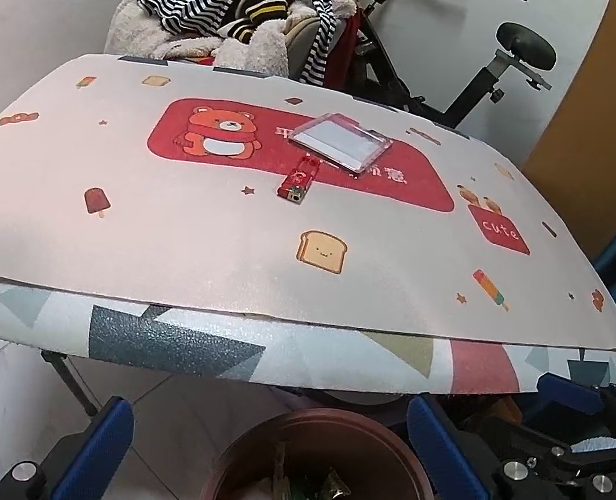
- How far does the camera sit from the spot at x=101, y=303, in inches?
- 8.3 in.
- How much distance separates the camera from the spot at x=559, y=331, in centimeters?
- 33.5 cm.
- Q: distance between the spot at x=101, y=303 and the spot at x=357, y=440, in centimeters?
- 32.6 cm.
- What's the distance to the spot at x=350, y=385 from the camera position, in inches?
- 9.2 in.
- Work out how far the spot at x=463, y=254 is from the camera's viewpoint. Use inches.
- 14.4 in.
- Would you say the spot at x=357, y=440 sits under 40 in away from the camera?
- Yes.
